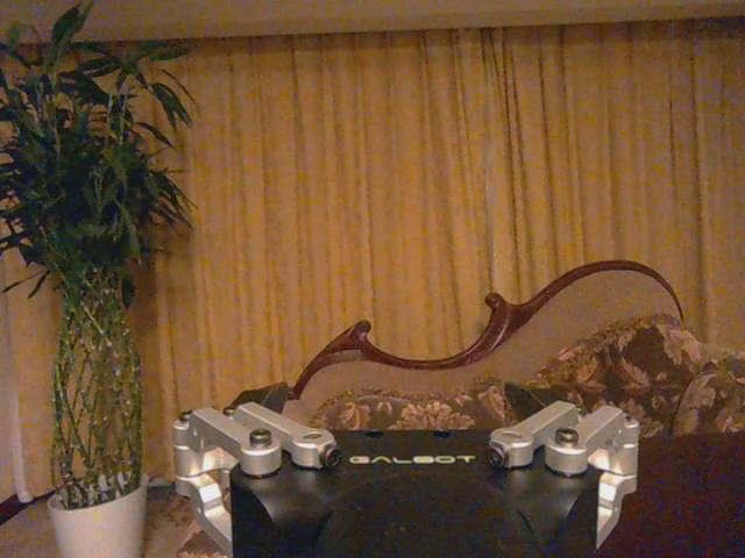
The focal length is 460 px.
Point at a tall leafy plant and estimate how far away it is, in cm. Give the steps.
Position in the image: (86, 188)
Opposite edges: (95, 43), (95, 503)
Apparent size = 503 - 43 = 460 px
Actual size ~ 166.4 cm
Depth = focal length * actual size / apparent size = 460 * 166.4 / 460 = 166.4 cm
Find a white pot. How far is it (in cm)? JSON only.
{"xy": [107, 529], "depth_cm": 162.8}
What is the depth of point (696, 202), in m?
2.487
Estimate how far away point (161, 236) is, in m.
2.338
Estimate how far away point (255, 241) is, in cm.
237.5
